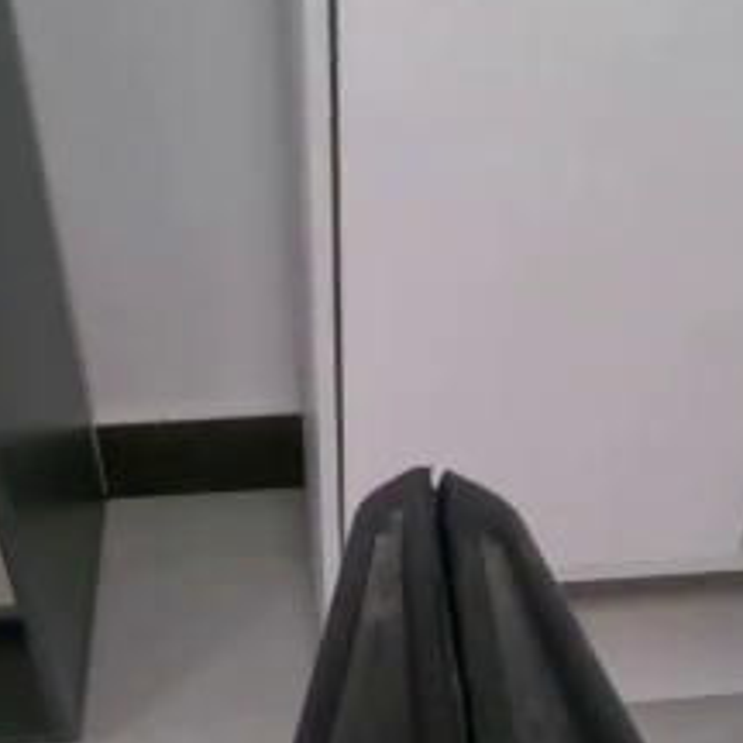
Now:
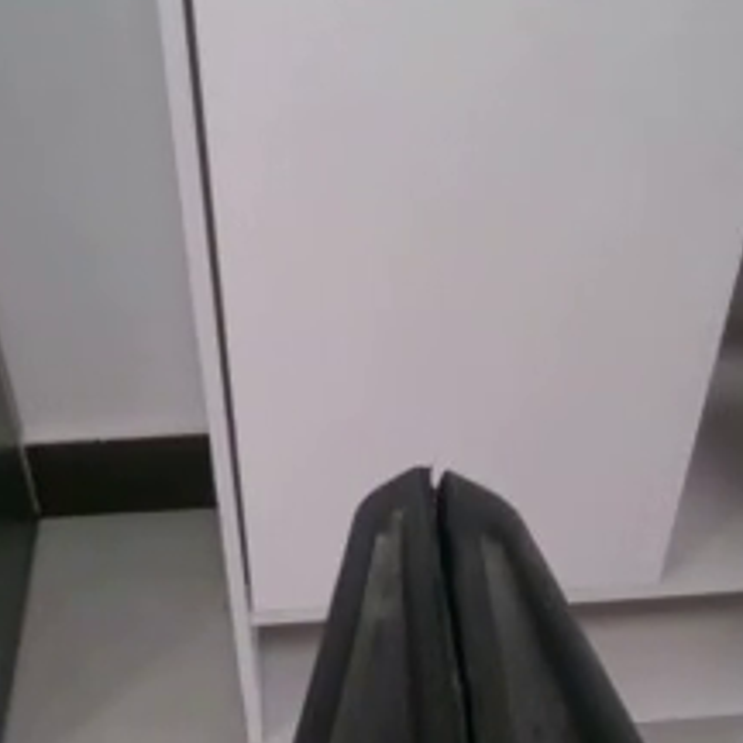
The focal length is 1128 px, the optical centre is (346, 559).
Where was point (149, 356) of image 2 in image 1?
[234, 339]
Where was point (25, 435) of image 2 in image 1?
[97, 416]
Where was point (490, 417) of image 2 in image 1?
[585, 392]
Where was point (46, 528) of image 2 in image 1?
[113, 508]
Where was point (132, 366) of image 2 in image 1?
[204, 349]
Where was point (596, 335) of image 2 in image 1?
[692, 312]
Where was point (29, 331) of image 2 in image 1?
[105, 315]
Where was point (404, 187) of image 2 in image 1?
[518, 166]
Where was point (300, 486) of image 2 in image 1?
[398, 459]
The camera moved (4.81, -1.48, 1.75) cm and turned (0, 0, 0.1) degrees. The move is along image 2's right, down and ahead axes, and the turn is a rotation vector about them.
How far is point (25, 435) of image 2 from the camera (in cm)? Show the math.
Match in image 1: (97, 416)
Lens distortion: small
Without the rotation = (97, 416) rotated by (0, 0, -0.1) degrees = (97, 416)
Parallax in x = 97 - 25 = 72 px
Pixels from centre = 97 - 346 = -249 px
Depth = (focal length * move right - pixels from centre * move ahead) / parallax = (1128 * 4.81 - (-249) * 1.75) / 72 = (5425.68 - (-435.75)) / 72 = 5861.43 / 72 = 81.4 cm
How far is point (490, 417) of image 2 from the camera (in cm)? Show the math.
Match in image 1: (585, 392)
Lens distortion: small
Without the rotation = (585, 392) rotated by (0, 0, -0.1) degrees = (585, 392)
Parallax in x = 585 - 490 = 95 px
Pixels from centre = 585 - 346 = 239 px
Depth = (focal length * move right - pixels from centre * move ahead) / parallax = (1128 * 4.81 - 239 * 1.75) / 95 = (5425.68 - 418.25) / 95 = 5007.43 / 95 = 52.7 cm
